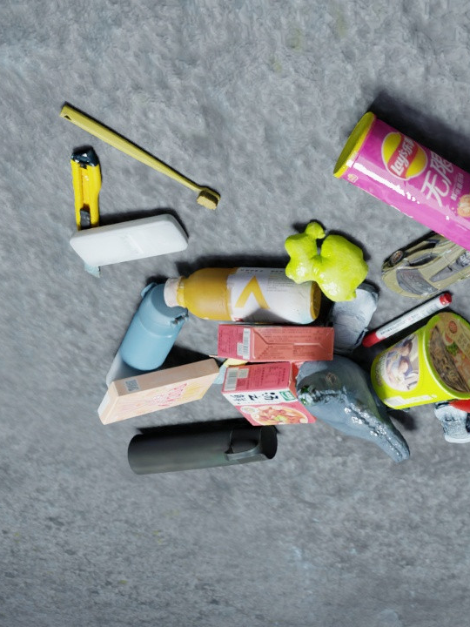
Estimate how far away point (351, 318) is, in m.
1.00
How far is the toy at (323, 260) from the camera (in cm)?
93.0
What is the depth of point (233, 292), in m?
0.95
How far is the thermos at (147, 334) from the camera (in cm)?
108.9
